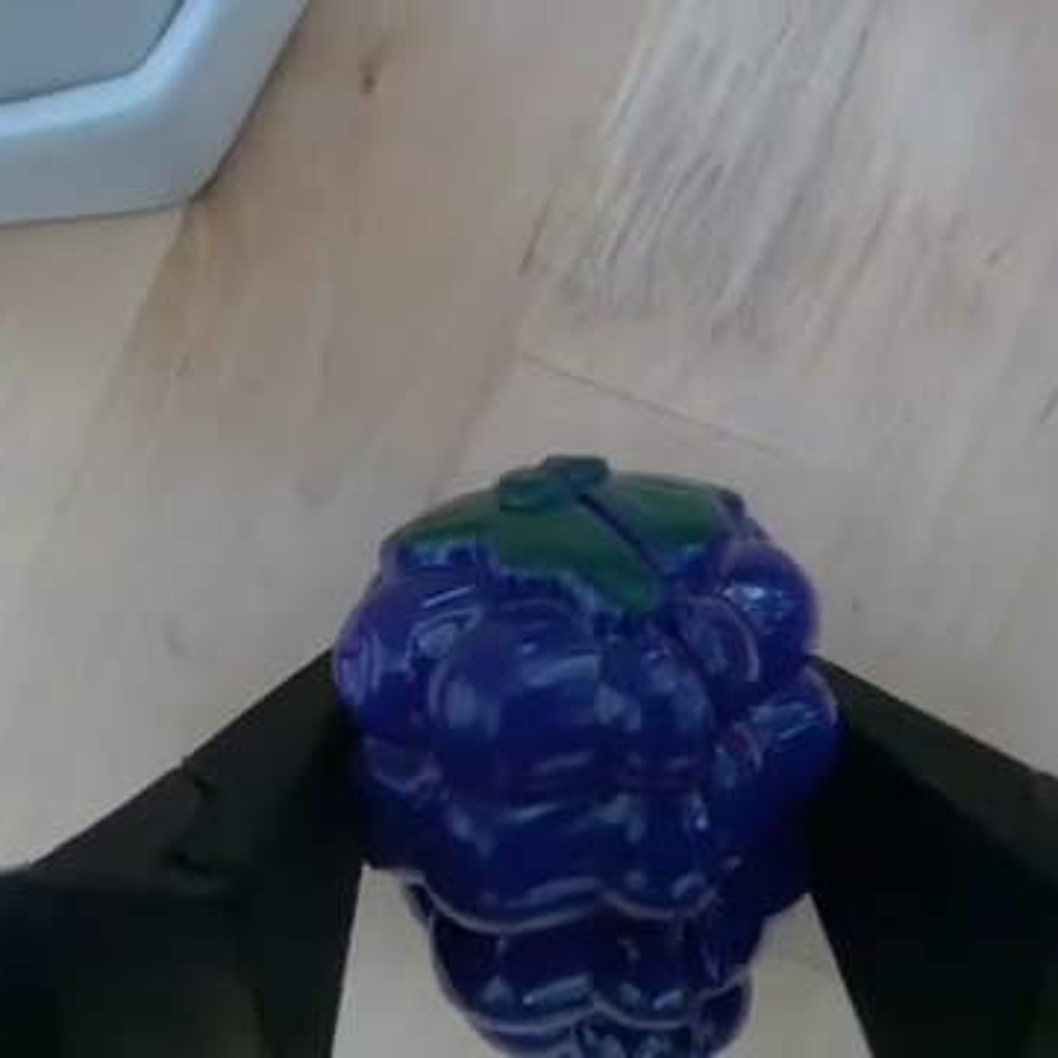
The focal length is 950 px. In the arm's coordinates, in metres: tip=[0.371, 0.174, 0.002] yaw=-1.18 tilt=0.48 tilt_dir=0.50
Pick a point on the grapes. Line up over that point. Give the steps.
Grapes: at (583, 750)
Spot straight below the gripper: (594, 703)
Gap right in the image: about -0.002 m
Gap up in the image: about -0.002 m
Image right, in the arm's axes = (cos(yaw), sin(yaw)) = (cos(-1.18), sin(-1.18)) = (0.381, -0.925)
Image up, in the arm's axes = (-sin(yaw), cos(yaw)) = (0.925, 0.381)
Move = gap right * image right + gap up * image up = -0.002 * (0.381, -0.925) + (-0.002) * (0.925, 0.381) = (-0.003, 0.001) m
Target = tip + move = (0.371, 0.174) + (-0.003, 0.001) = (0.368, 0.175) m
Length of the move = sqrt((-0.003)^2 + 0.001^2) = 0.003 m
Lined up before moving (within 0.02 m)? 0.003 < 0.02, so yes
